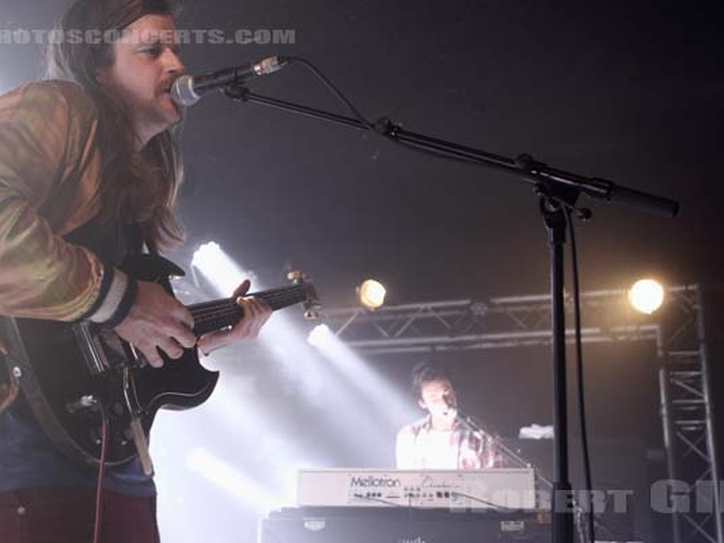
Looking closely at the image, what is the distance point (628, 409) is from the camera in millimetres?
8161

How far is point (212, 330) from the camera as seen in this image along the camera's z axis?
2.19 m

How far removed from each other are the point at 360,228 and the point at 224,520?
372cm

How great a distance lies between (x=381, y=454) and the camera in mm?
9277

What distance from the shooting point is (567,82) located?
20.4ft

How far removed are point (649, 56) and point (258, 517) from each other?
6.43 metres

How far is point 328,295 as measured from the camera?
30.8 ft

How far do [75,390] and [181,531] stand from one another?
789 centimetres

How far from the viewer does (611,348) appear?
8.35 m

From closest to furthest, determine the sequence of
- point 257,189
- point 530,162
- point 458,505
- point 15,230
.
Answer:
point 15,230, point 530,162, point 458,505, point 257,189

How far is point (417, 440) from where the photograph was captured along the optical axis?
276 inches

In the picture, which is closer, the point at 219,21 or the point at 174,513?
the point at 219,21

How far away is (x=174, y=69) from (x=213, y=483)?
311 inches

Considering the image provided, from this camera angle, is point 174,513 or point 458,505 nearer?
point 458,505

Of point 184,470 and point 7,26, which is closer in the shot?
point 7,26

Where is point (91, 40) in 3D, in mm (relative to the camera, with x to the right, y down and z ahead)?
(-689, -591, 2019)

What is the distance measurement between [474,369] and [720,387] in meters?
2.49

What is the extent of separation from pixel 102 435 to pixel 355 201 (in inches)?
272

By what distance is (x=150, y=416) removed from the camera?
5.75 feet

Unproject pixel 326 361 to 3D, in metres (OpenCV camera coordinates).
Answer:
(-0.42, 1.07, 9.45)

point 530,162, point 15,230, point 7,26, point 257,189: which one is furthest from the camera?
point 257,189

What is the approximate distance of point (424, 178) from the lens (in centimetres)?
792

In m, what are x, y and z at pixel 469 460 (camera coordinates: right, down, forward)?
(0.88, 1.56, 6.54)
